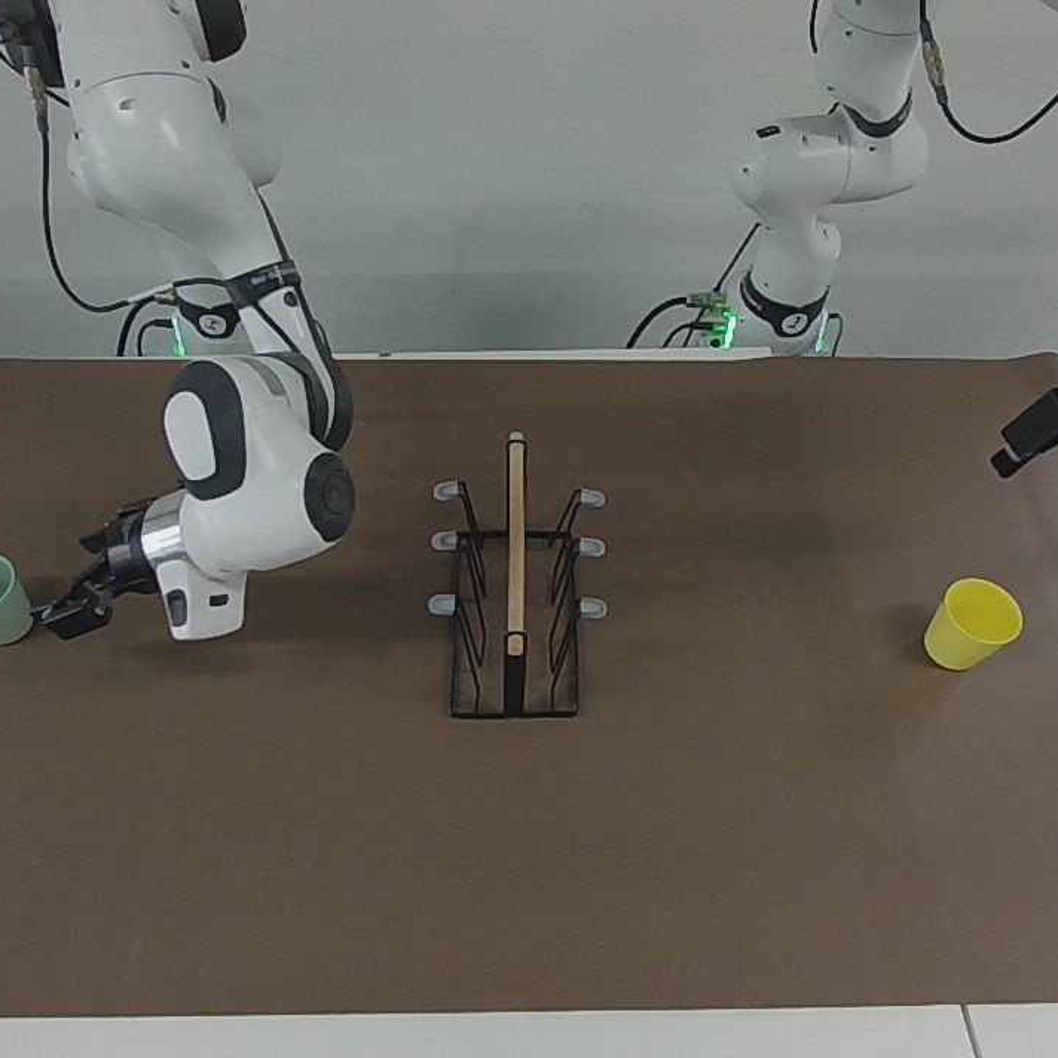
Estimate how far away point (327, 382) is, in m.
0.802
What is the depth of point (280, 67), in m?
1.533
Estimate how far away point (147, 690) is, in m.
0.951
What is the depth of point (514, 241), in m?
1.845
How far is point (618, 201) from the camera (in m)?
1.771
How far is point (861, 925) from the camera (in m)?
0.829
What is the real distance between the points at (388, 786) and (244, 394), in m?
0.414
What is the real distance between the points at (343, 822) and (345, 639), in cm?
20.0
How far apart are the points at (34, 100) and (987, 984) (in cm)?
112.6
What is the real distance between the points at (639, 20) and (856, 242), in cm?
66.3
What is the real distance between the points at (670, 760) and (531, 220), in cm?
123.0
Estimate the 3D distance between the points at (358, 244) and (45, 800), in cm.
127.3
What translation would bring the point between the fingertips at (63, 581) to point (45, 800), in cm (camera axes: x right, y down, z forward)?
-1.7, 21.2, 0.0
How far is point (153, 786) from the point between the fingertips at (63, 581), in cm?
21.8
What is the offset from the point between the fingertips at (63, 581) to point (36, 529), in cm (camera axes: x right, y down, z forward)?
-12.1, -5.1, 18.4
